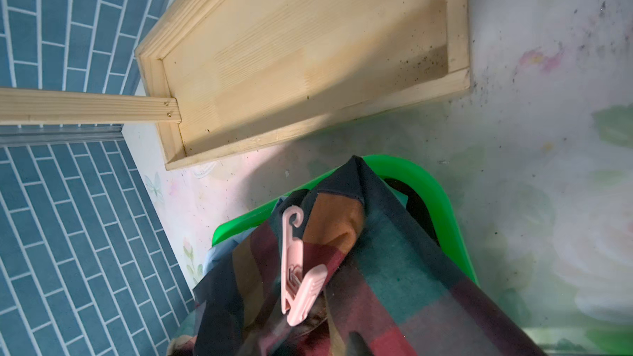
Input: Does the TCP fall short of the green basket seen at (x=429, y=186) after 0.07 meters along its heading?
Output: Yes.
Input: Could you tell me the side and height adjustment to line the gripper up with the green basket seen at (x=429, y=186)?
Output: Right: 0.108 meters / up: 0.013 meters.
